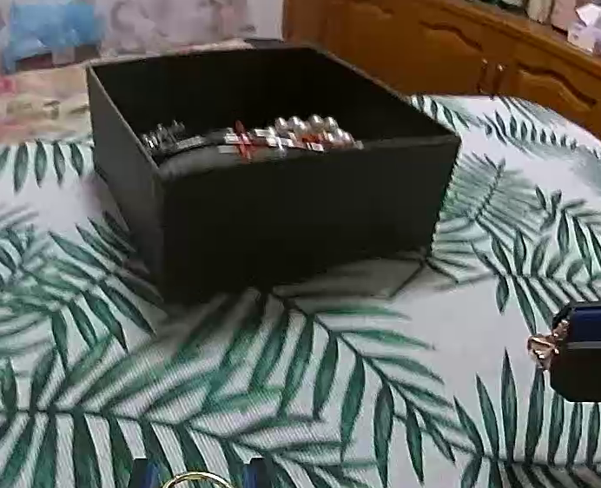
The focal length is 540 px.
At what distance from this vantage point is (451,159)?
8.52 inches

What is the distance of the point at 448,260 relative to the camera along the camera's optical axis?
0.242m

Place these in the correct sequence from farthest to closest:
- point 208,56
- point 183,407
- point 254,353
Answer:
point 208,56 > point 254,353 > point 183,407

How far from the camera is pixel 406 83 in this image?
1719 mm

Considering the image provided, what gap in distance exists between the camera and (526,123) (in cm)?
42.5

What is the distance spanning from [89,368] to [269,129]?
167mm

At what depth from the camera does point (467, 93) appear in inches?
59.35

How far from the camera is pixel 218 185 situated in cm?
16.8

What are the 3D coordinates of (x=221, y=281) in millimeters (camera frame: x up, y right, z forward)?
(-14, -29, 195)

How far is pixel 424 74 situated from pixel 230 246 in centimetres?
161.3

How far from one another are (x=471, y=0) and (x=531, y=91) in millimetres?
450

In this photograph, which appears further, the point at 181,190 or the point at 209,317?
the point at 209,317

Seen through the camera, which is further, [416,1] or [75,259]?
[416,1]

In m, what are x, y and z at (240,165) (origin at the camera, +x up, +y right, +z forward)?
(0.025, -0.019, 0.169)

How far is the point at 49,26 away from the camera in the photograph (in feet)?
5.561

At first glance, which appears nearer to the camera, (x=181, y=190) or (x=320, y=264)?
(x=181, y=190)

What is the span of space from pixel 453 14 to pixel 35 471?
1.644 meters

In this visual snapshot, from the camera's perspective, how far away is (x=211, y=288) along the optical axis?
0.195 metres

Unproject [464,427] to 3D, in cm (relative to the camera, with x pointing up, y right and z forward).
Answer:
(-5.9, 5.7, 16.7)

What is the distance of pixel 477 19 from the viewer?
1407 millimetres

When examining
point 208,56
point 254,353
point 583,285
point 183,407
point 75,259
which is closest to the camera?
point 183,407

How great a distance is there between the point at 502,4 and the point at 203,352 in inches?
73.01

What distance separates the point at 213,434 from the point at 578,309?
0.116 m
